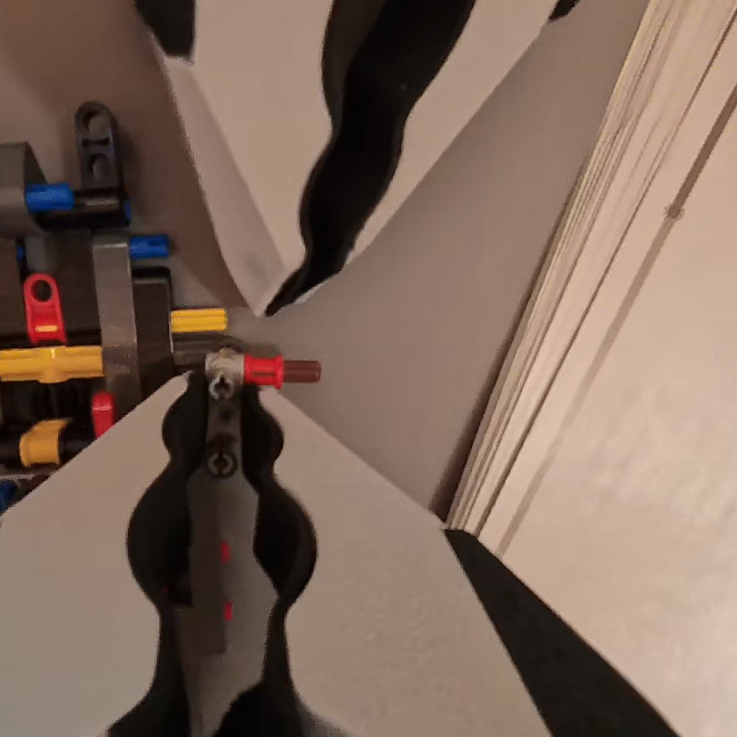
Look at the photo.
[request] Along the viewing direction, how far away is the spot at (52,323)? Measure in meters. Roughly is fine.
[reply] Around 0.14 m
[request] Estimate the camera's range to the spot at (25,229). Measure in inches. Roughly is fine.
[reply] Around 5 in
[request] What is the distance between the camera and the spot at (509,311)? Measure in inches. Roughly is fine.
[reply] Around 7 in
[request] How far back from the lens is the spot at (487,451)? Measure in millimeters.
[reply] Around 169 mm
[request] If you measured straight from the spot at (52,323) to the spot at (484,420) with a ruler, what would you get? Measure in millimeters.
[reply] Around 99 mm
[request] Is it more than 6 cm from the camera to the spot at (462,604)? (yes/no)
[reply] Yes
